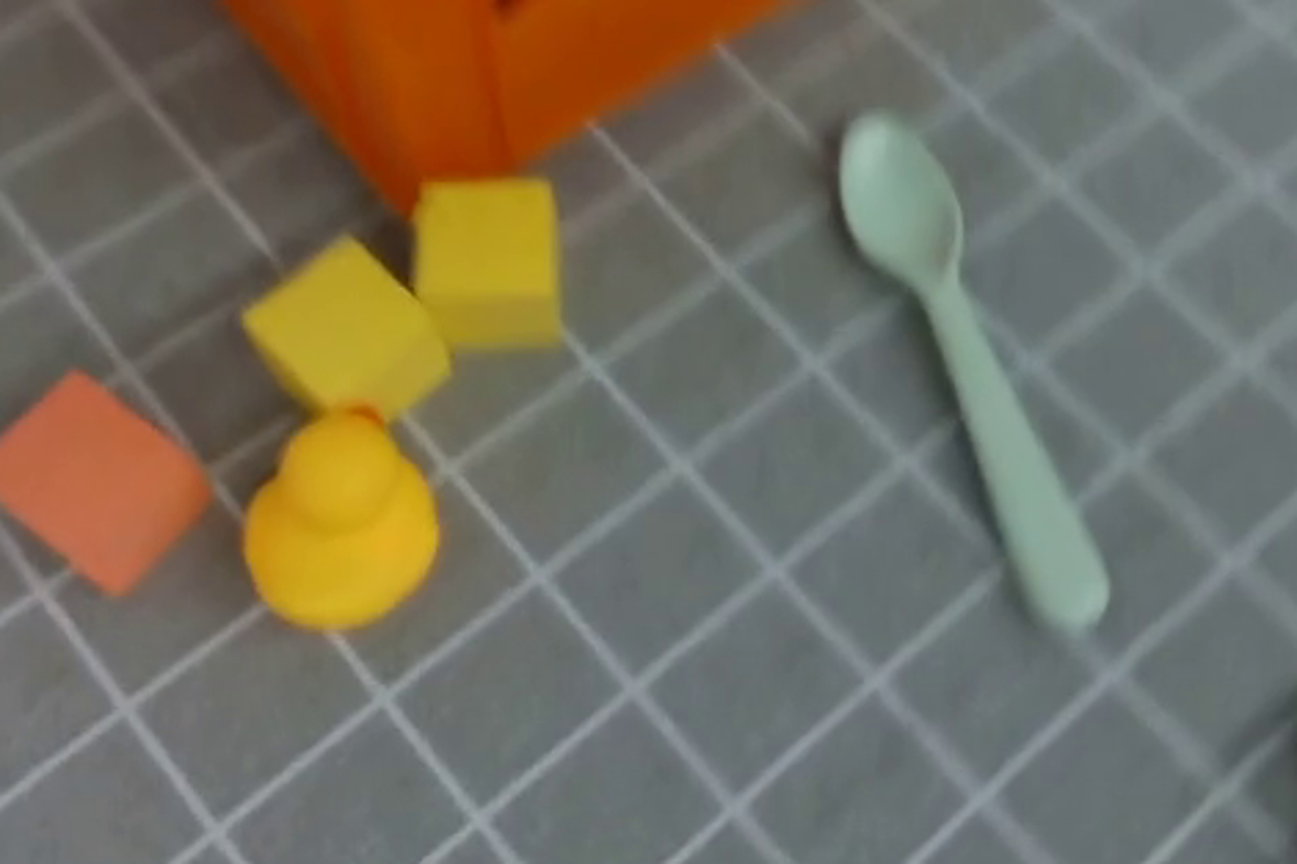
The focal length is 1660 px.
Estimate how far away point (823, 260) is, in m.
0.502
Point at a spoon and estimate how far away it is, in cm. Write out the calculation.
Pixel: (903, 211)
Opposite edges: (858, 120), (1096, 618)
Size in pixels = √((1096 - 858)² + (618 - 120)²) = 552 px
Real size ≈ 16.7 cm
Distance = focal length · real size / size in pixels = 1660 · 16.7 / 552 = 50.2 cm
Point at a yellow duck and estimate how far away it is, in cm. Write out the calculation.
Pixel: (343, 528)
Opposite edges: (256, 591), (411, 467)
Size in pixels = √((411 - 256)² + (591 - 467)²) = 198 px
Real size ≈ 5.0 cm
Distance = focal length · real size / size in pixels = 1660 · 5.0 / 198 = 41.9 cm
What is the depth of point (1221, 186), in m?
0.524
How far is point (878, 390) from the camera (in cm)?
48.3
